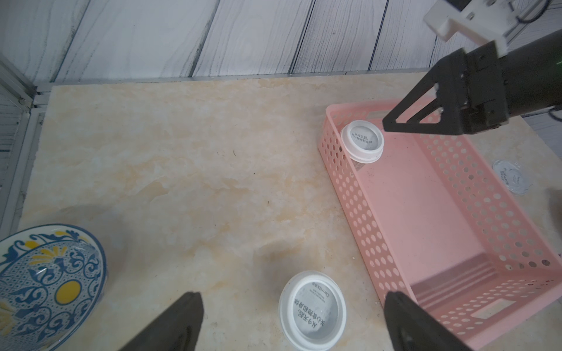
The left/right gap between the gripper fingers and the blue patterned bowl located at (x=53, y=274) measures 266 millimeters left.
The off-center distance of the pink basket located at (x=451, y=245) from the gripper centerline is 284 millimeters right.
To be level with the blue patterned bowl, the gripper must still advance 94 millimeters.
